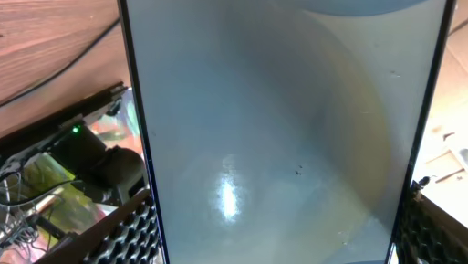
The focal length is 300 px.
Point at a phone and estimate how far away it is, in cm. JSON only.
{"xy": [286, 26], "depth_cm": 6.7}
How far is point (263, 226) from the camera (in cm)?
8.9
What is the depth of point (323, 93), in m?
0.073
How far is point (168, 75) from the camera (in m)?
0.072
